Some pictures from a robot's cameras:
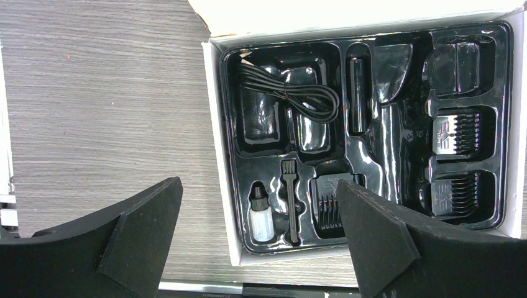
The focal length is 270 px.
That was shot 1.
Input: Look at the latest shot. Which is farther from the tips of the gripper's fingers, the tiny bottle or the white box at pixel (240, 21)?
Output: the white box
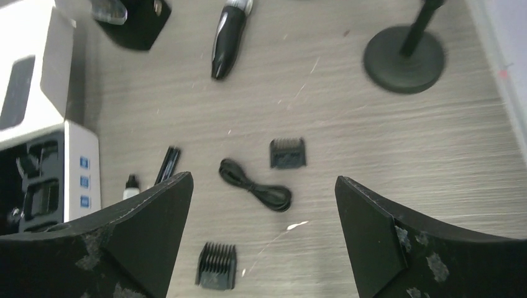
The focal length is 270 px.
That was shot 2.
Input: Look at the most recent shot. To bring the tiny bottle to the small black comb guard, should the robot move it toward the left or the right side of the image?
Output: right
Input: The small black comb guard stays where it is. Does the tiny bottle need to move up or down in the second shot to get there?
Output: down
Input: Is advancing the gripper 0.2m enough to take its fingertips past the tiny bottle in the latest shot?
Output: yes
